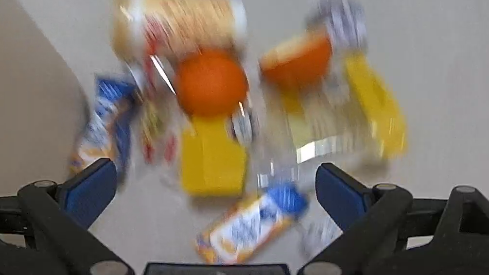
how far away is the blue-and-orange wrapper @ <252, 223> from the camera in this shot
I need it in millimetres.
The camera is 306 millimetres from the blue-and-orange wrapper @ <252, 223>.
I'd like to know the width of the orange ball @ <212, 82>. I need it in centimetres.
Approximately 7.8 centimetres.
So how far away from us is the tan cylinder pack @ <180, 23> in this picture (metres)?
About 0.370 metres.
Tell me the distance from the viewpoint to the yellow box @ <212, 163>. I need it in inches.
It's roughly 13.1 inches from the lens.
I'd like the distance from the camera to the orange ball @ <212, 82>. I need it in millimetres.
The depth is 369 millimetres.
